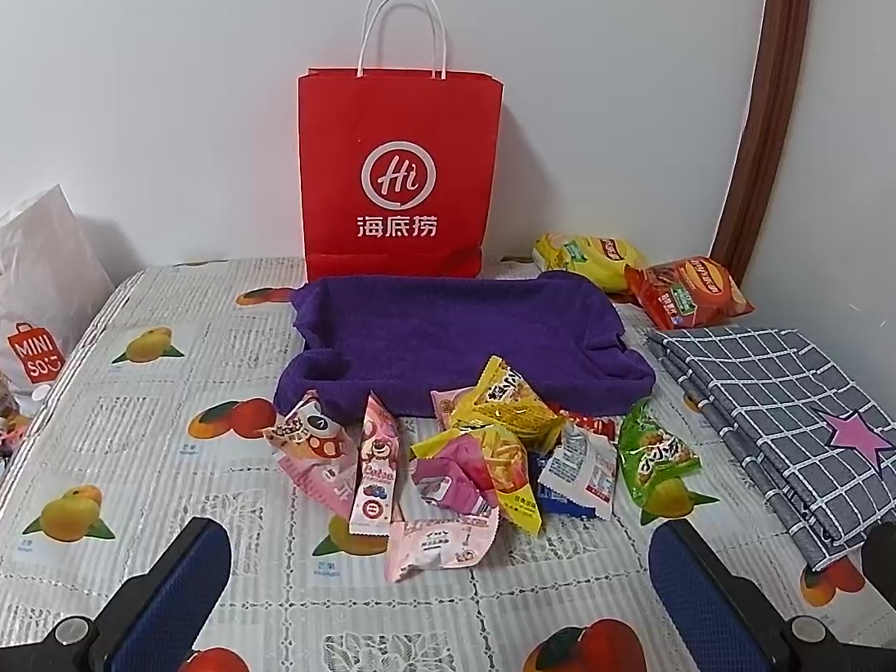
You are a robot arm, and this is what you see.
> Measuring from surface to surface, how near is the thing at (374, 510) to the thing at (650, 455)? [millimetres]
179 millimetres
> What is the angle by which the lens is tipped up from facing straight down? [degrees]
58°
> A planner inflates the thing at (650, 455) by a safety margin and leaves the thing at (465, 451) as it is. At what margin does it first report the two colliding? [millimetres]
121 millimetres
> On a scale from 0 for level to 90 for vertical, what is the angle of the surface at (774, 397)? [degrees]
5°
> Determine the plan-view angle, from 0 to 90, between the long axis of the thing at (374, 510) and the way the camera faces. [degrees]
2°
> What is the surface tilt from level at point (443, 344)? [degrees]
1°
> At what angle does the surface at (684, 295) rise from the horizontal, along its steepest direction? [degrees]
29°
